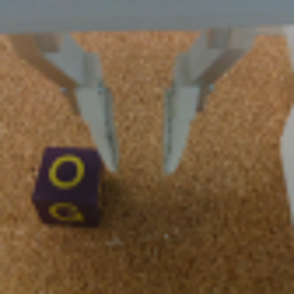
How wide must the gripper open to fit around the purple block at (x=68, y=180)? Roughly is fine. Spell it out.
three centimetres

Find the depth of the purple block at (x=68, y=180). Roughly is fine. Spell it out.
twenty-one centimetres

